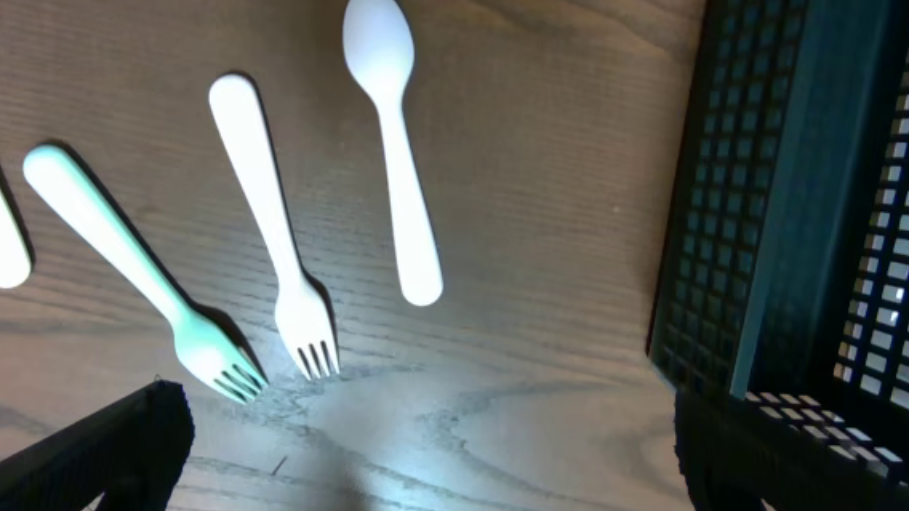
**Question:** Which way to the white spoon at column 376, row 31 from the tool tip, left or right?
**Answer:** left

**Question:** Please estimate how far the white spoon at column 376, row 31 lies ahead of the gripper tips along its pointing axis. Give it in centimeters. Number only.
**Answer:** 19.7

**Question:** Would you say the white fork at column 301, row 311 is left or right of the gripper?
**Answer:** left

**Question:** So how far away from us is the white fork at column 301, row 311 in this picture? Give it in centimeters. Number only.
**Answer:** 26.9

